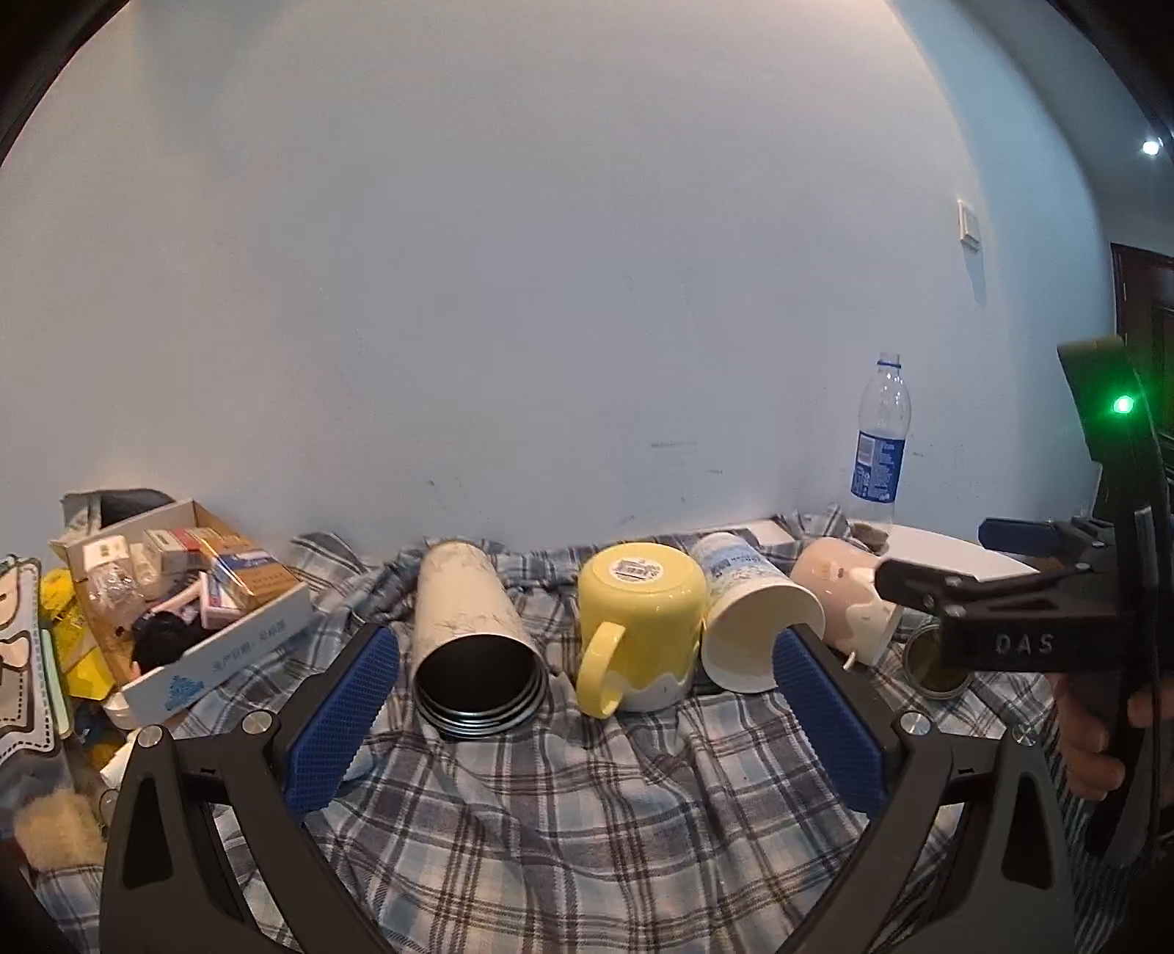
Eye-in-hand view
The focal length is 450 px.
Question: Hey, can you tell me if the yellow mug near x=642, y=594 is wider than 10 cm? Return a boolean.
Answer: False

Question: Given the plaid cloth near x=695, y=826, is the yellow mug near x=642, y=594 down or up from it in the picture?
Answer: Up.

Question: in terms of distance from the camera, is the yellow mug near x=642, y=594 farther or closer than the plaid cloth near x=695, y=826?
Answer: Farther.

